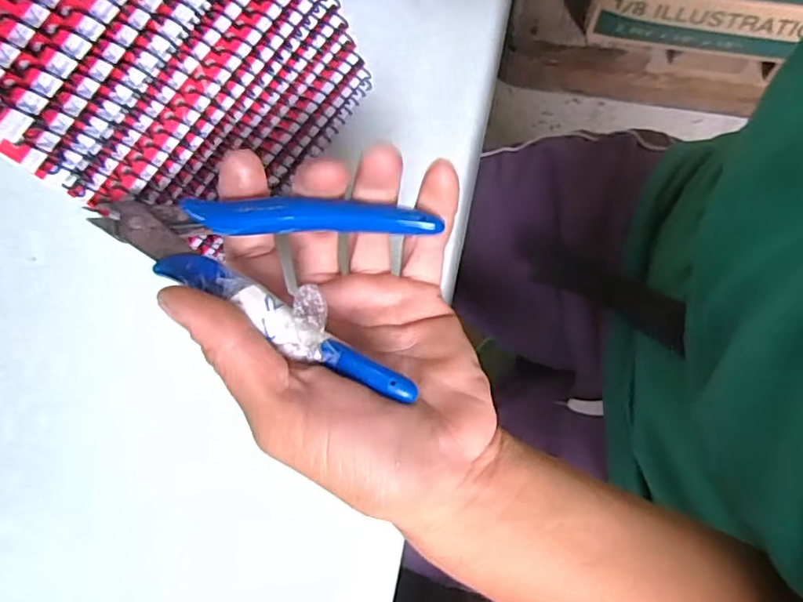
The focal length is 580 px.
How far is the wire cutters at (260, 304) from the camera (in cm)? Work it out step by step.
Edge pixels: (90, 220), (417, 397)
Actual size ≈ 12.7 cm
Size in the image = √((417 - 90)² + (397 - 220)²) = 372 px
Depth = focal length × actual size / size in the image = 580 × 12.7 / 372 = 19.8 cm
